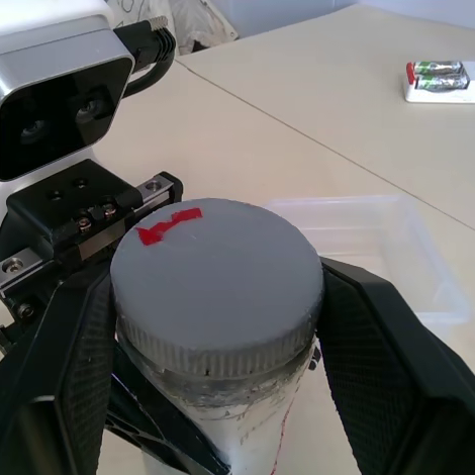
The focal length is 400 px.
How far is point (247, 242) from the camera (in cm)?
9.2
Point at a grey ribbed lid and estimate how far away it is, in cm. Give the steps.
Position in the image: (218, 299)
Edge pixels: (113, 288), (322, 288)
Size in the image = 322 - 113 = 209 px
Real size ≈ 4.3 cm
Depth = focal length × real size / size in the image = 400 × 4.3 / 209 = 8.2 cm
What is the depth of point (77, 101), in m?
0.111
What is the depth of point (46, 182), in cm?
13.7
